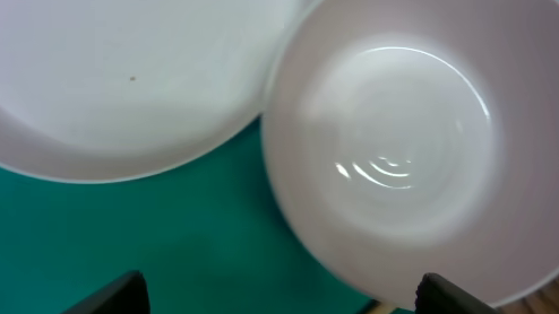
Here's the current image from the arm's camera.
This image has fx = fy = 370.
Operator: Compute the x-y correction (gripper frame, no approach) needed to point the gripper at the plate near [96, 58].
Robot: Left 8.4 cm and up 4.3 cm.
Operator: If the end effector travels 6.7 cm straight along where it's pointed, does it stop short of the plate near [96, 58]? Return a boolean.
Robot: True
